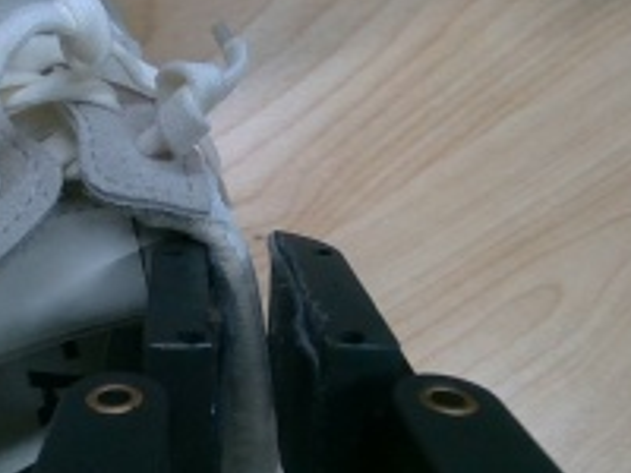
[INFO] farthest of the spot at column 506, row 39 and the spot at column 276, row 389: the spot at column 506, row 39
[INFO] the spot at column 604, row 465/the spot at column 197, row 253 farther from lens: the spot at column 604, row 465
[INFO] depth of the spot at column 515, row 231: 21.0 centimetres
